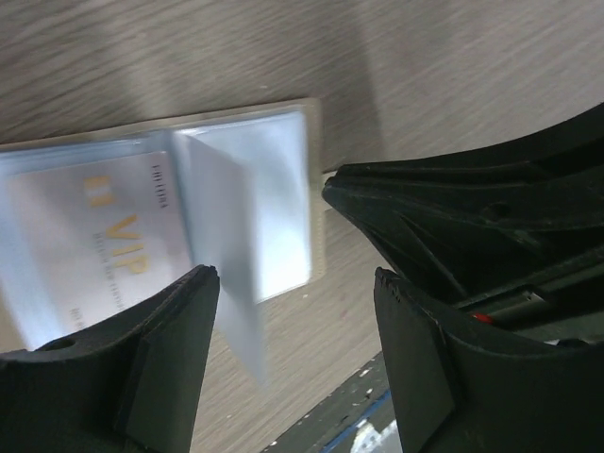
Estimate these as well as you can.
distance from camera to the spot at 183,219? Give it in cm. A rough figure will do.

17

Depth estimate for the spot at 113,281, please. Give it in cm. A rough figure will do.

16

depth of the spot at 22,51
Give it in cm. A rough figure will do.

12

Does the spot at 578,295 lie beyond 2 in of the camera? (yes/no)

Yes.

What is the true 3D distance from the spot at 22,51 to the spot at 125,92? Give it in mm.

31

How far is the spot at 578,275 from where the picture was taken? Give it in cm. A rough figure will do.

11

